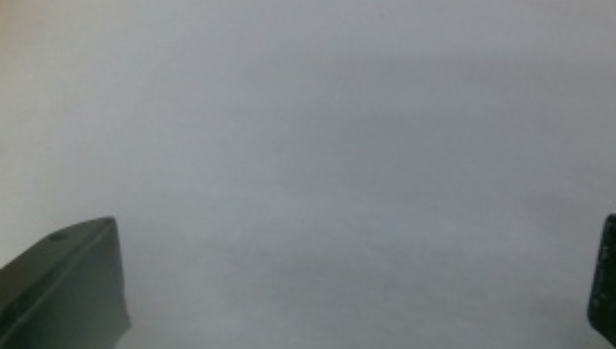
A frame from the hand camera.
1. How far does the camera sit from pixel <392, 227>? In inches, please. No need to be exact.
5 in
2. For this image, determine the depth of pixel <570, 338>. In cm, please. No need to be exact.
11 cm
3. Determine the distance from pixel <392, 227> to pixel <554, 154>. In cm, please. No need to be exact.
5 cm
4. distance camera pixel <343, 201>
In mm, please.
135 mm
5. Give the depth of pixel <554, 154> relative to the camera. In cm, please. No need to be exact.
13 cm
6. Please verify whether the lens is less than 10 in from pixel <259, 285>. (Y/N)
Y
